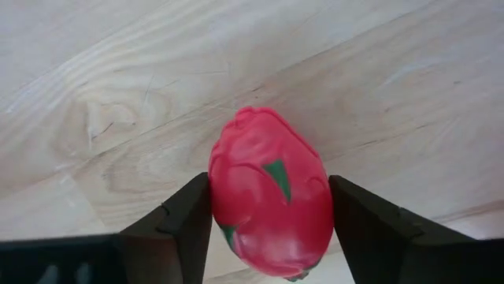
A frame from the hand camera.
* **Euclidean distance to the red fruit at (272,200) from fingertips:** 2.7cm
